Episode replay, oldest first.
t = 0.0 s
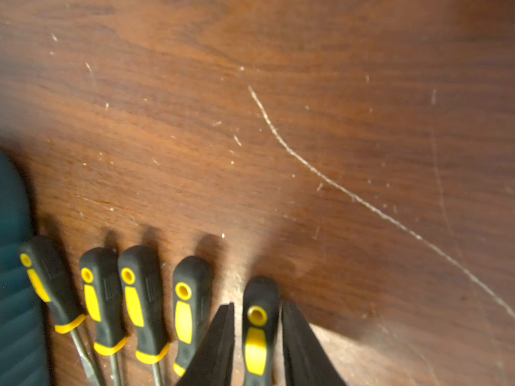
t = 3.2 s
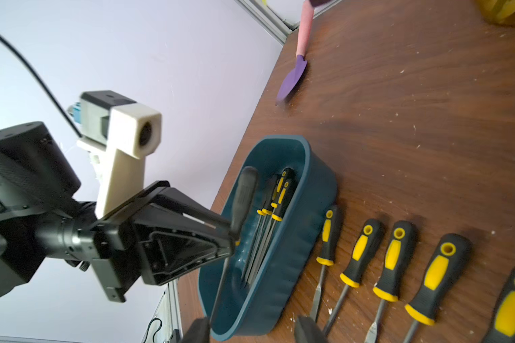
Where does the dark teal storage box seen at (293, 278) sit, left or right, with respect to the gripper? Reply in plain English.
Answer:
To bring the tool in line with the dark teal storage box seen at (293, 278), nudge it right.
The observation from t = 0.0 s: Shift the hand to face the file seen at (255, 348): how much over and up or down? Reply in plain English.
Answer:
The in-plane displacement between the gripper axis and the file seen at (255, 348) amounts to 0.001 m to the left and 0.009 m down.
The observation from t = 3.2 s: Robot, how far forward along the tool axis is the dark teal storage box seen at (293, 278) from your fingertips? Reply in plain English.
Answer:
The dark teal storage box seen at (293, 278) lies ahead of the gripper tips, along the gripper axis, by 0.141 m.
